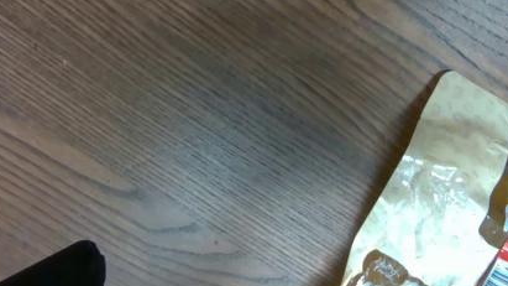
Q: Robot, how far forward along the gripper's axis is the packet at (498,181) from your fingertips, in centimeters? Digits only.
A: 8.5
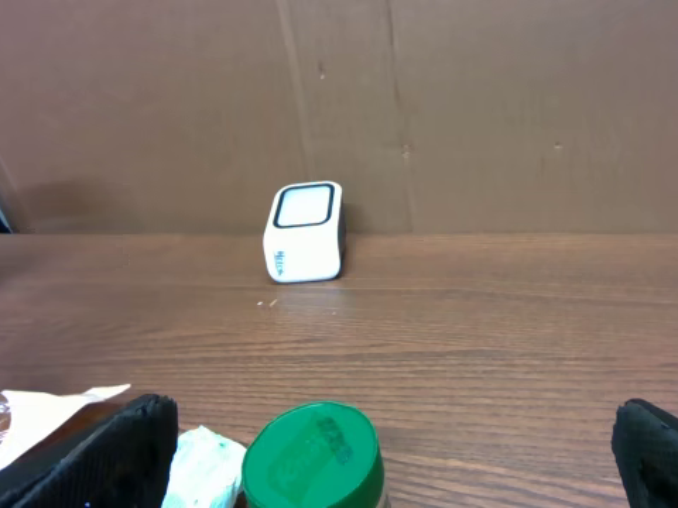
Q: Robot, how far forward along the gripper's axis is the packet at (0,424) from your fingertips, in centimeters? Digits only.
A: 16.9
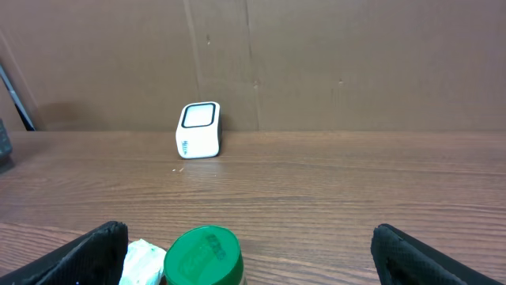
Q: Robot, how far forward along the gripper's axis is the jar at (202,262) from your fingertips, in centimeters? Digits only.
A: 7.9
